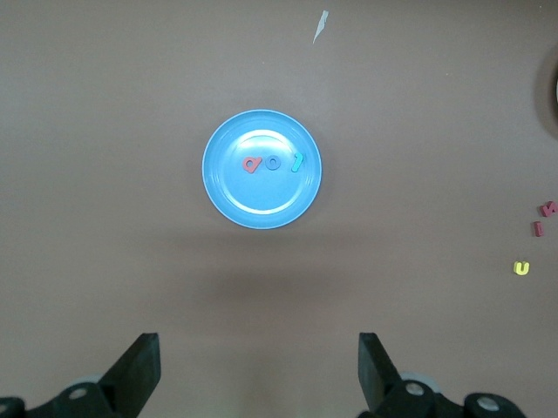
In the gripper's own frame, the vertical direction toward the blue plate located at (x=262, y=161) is up.
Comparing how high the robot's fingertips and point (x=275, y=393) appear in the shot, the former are higher.
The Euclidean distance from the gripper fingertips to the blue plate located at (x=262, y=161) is 439 mm.
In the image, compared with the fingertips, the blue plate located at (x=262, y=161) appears higher.
